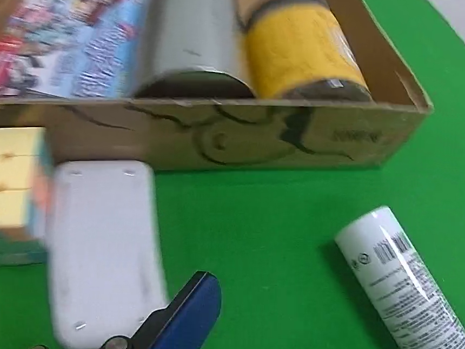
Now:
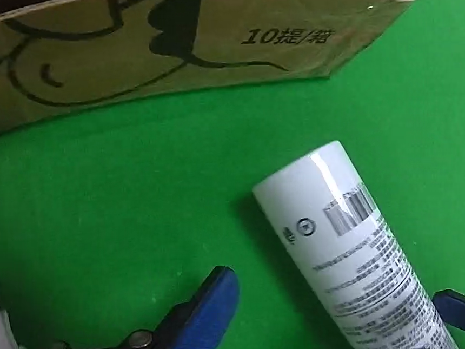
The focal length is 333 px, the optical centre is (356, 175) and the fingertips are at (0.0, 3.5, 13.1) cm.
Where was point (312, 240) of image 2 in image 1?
[368, 267]
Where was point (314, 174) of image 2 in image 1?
[370, 226]
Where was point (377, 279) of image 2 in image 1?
[408, 292]
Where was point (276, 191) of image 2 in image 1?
[347, 236]
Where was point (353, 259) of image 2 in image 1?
[392, 279]
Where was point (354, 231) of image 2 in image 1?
[393, 261]
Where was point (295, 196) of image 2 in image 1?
[358, 239]
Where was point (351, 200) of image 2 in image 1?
[393, 242]
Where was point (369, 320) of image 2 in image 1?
[403, 319]
